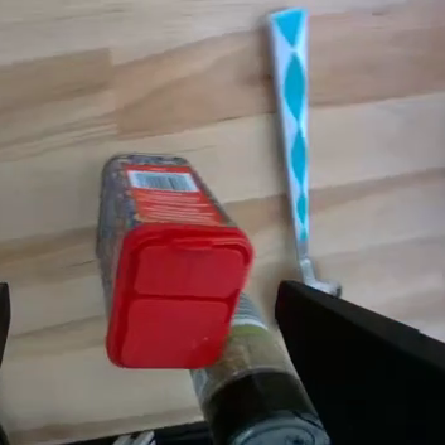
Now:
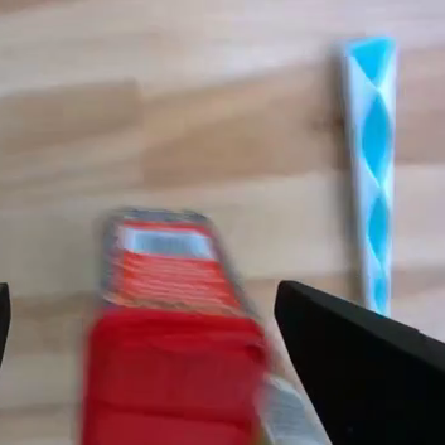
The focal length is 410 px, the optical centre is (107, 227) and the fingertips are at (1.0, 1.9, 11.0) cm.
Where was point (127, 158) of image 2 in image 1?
[103, 115]
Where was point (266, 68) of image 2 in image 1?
[212, 36]
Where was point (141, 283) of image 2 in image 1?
[150, 207]
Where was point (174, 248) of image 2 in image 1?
[166, 184]
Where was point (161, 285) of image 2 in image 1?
[165, 209]
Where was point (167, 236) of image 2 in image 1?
[159, 175]
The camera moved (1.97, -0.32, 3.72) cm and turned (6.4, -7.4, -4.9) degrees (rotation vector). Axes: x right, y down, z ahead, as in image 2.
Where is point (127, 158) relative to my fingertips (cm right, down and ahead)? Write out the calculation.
Match in image 1: (103, 115)
Lens distortion: small
With the camera's turn undone = (103, 115) rotated by (-6.4, 7.4, 4.9) degrees = (163, 165)
Parallax in x = 163 - 127 = 36 px
Pixels from centre = 163 - 107 = 56 px
Depth = (focal length × move right - pixels from centre × move ahead) / parallax = (410 × 1.97 - 56 × 3.72) / 36 = (807.7 - 208.32) / 36 = 599.38 / 36 = 16.6 cm
Right of the camera = (x - centre x) × depth / focal length = (127 - 107) × 16.6 / 410 = 0.8 cm
Down from the camera = (y - centre y) × depth / focal length = (158 - 227) × 16.6 / 410 = -2.8 cm
From the fingertips = (right, down, depth) - fingertips = (0.8, -2.8, 16.6) - (1.0, 1.9, 11.0) = (-0.2, -4.7, 5.6) cm
Between the fingers? no
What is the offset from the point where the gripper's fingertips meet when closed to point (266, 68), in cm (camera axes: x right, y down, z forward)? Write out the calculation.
Match in image 1: (212, 36)
Lens distortion: small
With the camera's turn undone = (212, 36) rotated by (-6.4, 7.4, 4.9) degrees = (279, 94)
Parallax in y = 94 - 68 = 26 px
Pixels from centre = 94 - 227 = -133 px
Depth = (focal length × move down - pixels from centre × move ahead) / parallax = (410 × (-0.32) - (-133) × 3.72) / 26 = (-131.2 - (-494.76)) / 26 = 363.56 / 26 = 14.0 cm
Right of the camera = (x - centre x) × depth / focal length = (266 - 107) × 14.0 / 410 = 5.4 cm
Down from the camera = (y - centre y) × depth / focal length = (68 - 227) × 14.0 / 410 = -5.4 cm
From the fingertips = (right, down, depth) - fingertips = (5.4, -5.4, 14.0) - (1.0, 1.9, 11.0) = (4.4, -7.3, 3.0) cm
Between the fingers? no
